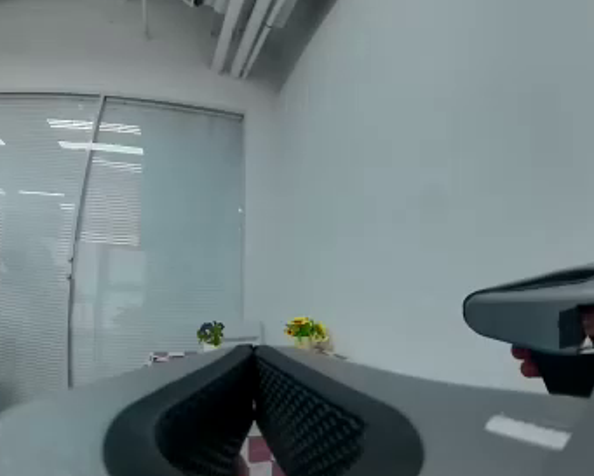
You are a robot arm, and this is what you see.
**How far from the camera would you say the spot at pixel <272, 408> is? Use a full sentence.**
The spot at pixel <272, 408> sits 0.3 ft from the camera.

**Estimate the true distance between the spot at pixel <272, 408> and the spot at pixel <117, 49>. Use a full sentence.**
The segment joining the spot at pixel <272, 408> and the spot at pixel <117, 49> has a length of 8.4 ft.

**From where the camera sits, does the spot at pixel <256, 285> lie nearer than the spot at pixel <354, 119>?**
No

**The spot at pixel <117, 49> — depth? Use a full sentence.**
Measured from the camera, the spot at pixel <117, 49> is 5.0 ft away.

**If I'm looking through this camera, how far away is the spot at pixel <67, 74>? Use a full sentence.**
Measured from the camera, the spot at pixel <67, 74> is 4.3 ft away.

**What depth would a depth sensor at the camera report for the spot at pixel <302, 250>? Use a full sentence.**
The estimated depth of the spot at pixel <302, 250> from the camera is 5.1 ft.

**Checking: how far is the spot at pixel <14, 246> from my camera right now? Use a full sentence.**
The spot at pixel <14, 246> sits 3.5 ft from the camera.

